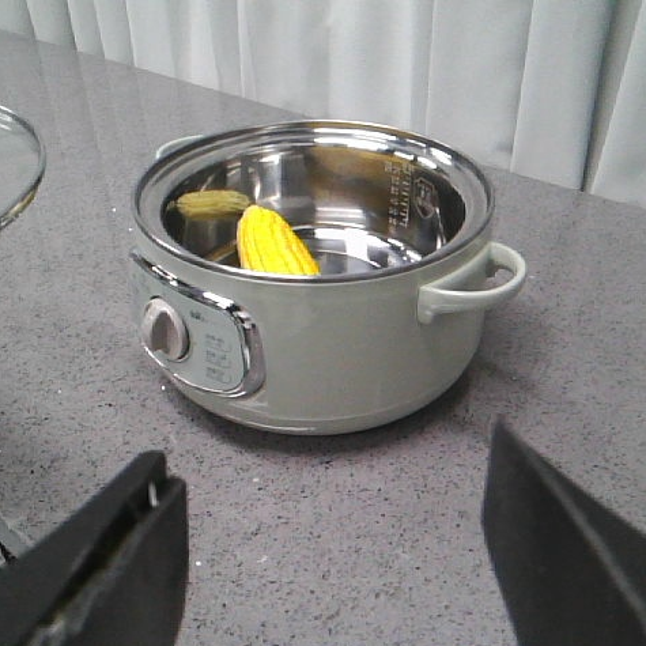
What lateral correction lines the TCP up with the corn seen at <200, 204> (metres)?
Left by 0.093 metres
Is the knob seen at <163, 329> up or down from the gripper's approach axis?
Down
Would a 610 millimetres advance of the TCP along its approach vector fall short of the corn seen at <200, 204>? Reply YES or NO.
NO
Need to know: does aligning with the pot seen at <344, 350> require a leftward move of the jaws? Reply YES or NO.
NO
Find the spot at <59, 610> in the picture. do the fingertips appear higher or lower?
Higher
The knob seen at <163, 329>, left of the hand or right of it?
Left
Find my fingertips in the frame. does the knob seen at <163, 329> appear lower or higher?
Higher
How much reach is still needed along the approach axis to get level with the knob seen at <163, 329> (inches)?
Approximately 10.6 inches
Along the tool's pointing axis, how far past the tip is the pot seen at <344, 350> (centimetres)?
Approximately 24.8 centimetres
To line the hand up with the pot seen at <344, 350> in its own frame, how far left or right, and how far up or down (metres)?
Right by 0.010 metres and down by 0.083 metres
